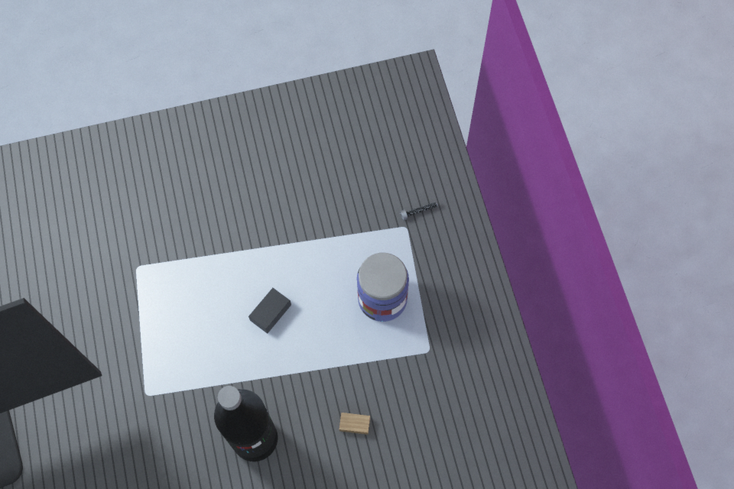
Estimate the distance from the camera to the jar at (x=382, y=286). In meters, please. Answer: about 1.57 meters
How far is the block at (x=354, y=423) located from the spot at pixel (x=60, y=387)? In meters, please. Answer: about 0.47 meters
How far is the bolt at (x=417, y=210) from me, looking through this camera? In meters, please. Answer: about 1.74 meters
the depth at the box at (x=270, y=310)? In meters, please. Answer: about 1.66 meters
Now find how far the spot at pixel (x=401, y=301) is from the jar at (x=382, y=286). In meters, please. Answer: about 0.06 meters
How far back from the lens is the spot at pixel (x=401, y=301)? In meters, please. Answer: about 1.61 meters
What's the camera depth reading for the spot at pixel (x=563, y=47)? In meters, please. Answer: about 2.95 meters
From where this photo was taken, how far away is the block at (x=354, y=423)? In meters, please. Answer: about 1.60 meters
